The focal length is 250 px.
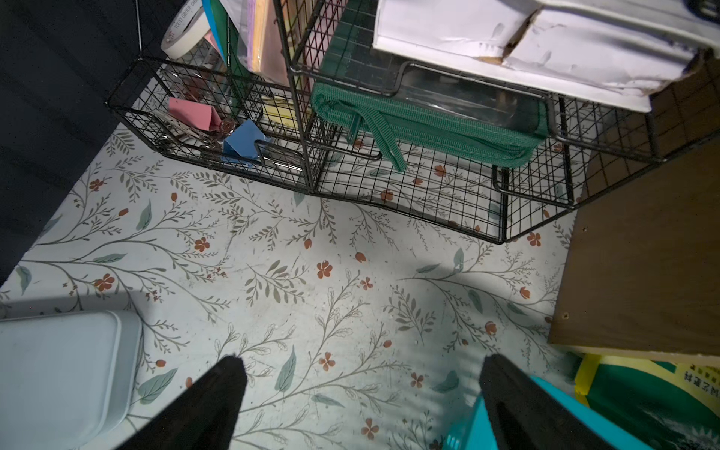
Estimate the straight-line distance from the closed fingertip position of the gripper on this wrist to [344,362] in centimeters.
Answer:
15.4

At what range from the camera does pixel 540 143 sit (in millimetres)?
183

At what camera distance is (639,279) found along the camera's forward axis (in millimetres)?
193

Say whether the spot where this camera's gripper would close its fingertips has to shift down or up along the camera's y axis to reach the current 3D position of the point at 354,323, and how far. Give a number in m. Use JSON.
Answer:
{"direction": "down", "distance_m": 0.039}

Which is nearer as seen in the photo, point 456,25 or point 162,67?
point 456,25

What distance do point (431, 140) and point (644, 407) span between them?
259 mm

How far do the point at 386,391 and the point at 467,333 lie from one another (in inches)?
3.67

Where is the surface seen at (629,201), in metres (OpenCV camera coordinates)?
(0.251, -0.021, 0.233)

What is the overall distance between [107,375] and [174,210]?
5.73 inches

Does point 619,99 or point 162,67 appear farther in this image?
point 162,67

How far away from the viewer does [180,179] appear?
0.28 m

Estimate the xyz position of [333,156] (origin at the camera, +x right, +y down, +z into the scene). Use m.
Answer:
(-0.032, -0.077, 0.305)

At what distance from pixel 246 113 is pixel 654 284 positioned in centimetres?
38.3

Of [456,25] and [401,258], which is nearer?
[456,25]

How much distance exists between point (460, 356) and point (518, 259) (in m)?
0.12

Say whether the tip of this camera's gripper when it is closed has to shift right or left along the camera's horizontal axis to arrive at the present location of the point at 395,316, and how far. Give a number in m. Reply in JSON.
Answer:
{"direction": "right", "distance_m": 0.035}

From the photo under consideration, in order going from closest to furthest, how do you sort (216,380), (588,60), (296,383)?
(216,380) < (588,60) < (296,383)

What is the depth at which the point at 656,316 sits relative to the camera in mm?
171

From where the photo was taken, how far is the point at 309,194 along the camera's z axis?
11.02 inches

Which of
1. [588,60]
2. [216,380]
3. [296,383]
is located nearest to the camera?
[216,380]

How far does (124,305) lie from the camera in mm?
237

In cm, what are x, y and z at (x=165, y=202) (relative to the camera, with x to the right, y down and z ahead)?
(-21.1, -2.3, 27.3)

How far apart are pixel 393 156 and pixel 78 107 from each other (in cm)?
38.0

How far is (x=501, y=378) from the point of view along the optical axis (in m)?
0.08

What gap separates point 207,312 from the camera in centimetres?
23.9

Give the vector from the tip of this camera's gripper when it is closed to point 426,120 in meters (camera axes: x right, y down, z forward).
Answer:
(0.048, -0.121, 0.087)

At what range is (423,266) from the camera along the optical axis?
26.7 cm
